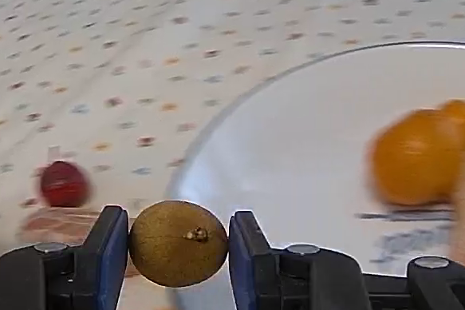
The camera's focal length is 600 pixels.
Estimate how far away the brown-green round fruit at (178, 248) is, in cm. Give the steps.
Physical span ≈ 2.0 cm
Edge pixels: (178, 200), (178, 287)
Span in the image = 287 - 200 = 87 px
Depth = focal length · physical span / span in the image = 600 · 2.0 / 87 = 13.8 cm
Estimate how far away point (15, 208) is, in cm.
30.4
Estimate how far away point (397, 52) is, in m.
0.284
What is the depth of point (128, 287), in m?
0.246
